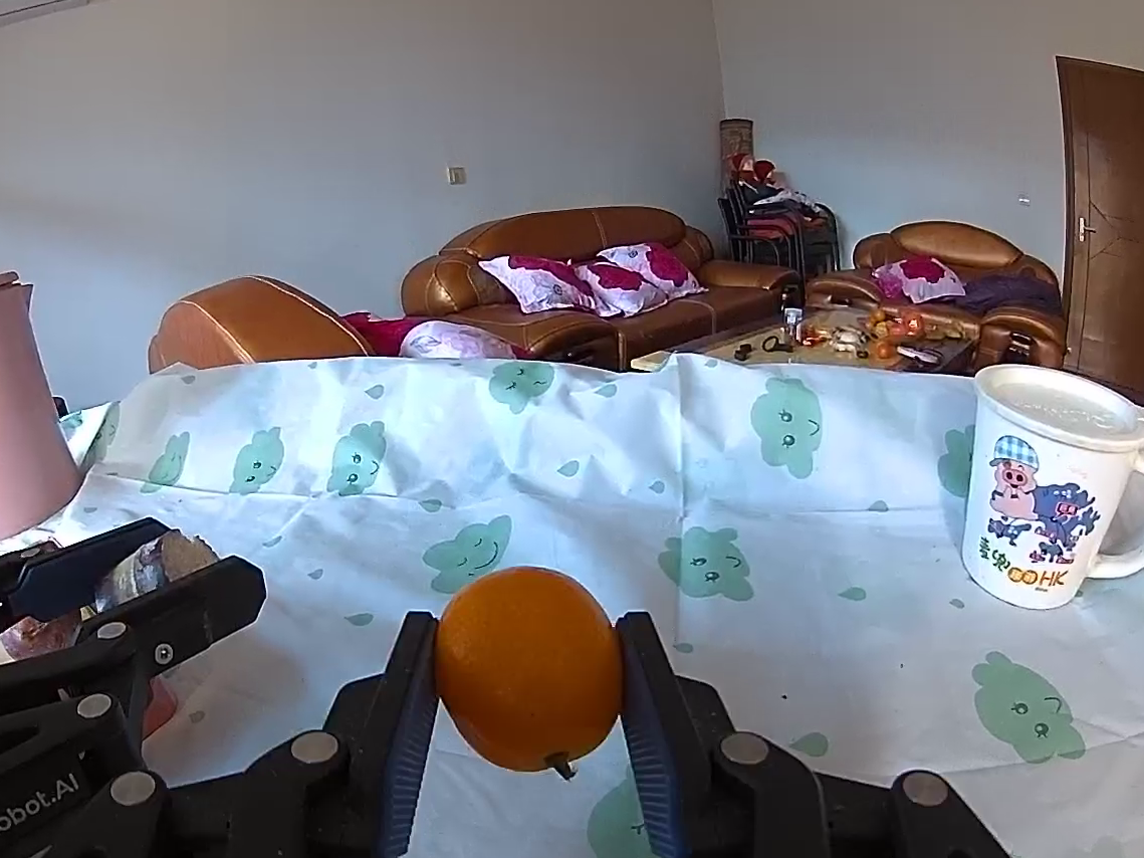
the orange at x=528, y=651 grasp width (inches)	1.3
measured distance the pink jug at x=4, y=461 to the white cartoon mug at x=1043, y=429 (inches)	26.7
